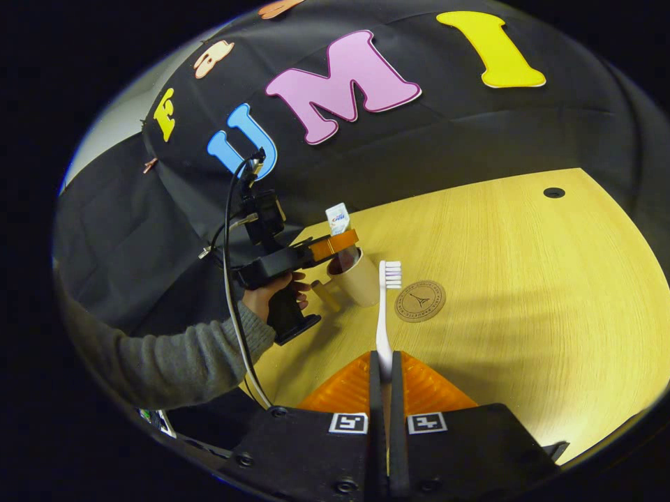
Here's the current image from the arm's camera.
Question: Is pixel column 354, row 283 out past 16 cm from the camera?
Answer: yes

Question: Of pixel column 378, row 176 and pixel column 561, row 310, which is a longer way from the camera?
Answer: pixel column 378, row 176

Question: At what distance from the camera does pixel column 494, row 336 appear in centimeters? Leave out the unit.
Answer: 19.9

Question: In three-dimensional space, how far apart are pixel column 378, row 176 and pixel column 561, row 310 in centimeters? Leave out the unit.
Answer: 60.0

